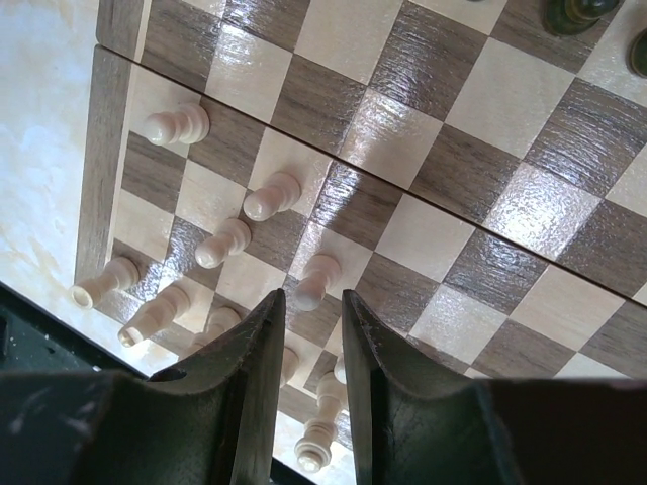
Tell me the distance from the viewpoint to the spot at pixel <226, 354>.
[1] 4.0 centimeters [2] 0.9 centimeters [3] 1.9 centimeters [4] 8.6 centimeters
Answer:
4
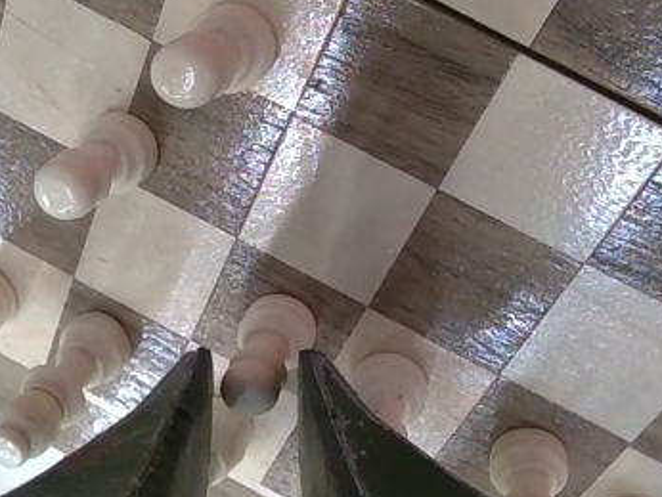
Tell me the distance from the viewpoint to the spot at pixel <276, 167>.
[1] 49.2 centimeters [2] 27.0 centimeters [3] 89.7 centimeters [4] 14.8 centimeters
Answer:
4
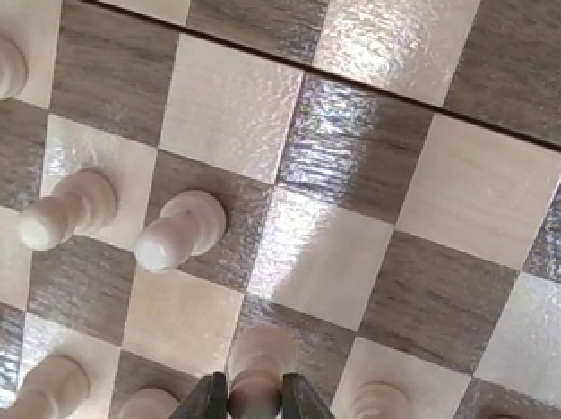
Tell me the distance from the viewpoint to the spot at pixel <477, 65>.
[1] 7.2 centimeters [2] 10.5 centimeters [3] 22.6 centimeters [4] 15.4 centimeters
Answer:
4
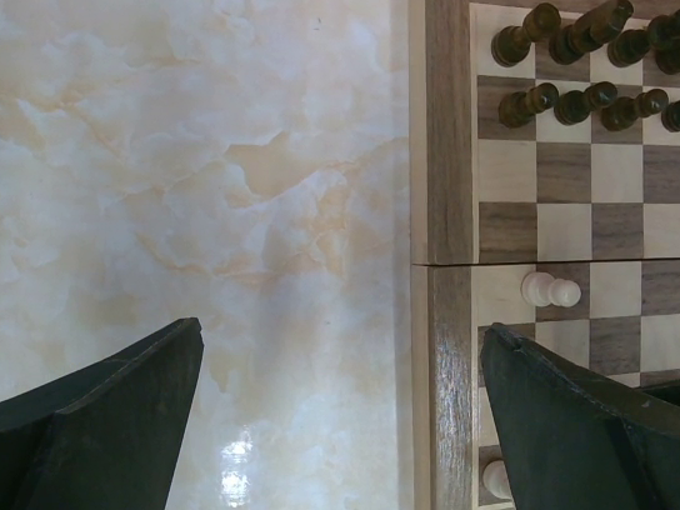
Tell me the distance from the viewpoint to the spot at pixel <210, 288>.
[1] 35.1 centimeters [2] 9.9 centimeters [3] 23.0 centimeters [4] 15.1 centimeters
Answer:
3
